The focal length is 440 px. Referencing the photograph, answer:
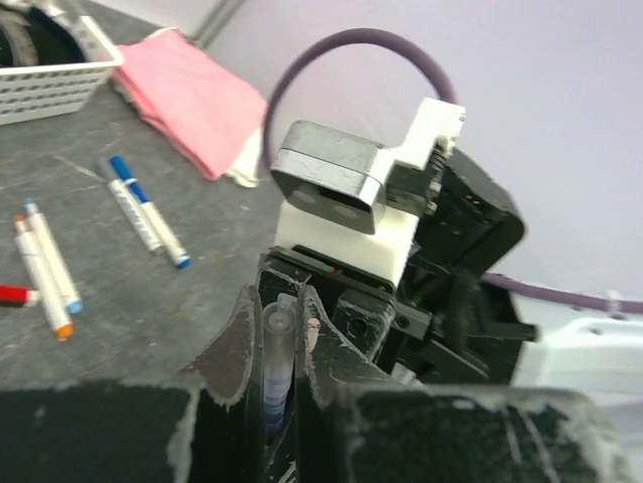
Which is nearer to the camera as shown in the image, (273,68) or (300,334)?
(300,334)

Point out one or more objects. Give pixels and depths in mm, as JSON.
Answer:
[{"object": "short red cap", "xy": [4, 294], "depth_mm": 295}]

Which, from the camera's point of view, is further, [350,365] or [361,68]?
[361,68]

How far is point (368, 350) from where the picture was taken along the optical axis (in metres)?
0.17

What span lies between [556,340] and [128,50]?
570 millimetres

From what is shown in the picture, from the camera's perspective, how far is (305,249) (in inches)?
7.81

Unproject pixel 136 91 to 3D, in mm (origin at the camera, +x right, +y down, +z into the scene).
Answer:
(-232, -188, 524)

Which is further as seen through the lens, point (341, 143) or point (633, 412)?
point (633, 412)

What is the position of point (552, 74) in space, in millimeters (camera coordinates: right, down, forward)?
(304, -220, 595)

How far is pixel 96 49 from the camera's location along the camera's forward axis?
43.2cm

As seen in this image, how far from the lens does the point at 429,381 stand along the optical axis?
27.5cm

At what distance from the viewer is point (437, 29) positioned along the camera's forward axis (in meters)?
0.65

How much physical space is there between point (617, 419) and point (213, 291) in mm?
377

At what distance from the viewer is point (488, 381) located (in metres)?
0.27

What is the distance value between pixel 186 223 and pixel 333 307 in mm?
361

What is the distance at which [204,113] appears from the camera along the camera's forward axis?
0.60 m

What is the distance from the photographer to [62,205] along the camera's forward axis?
0.39 metres

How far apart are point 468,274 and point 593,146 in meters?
0.45
